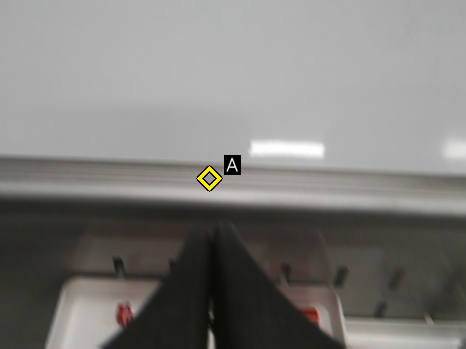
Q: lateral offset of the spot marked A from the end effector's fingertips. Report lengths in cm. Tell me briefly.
0.1 centimetres left or so.

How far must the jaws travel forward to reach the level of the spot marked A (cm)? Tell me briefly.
8.3 centimetres in the pointing direction.

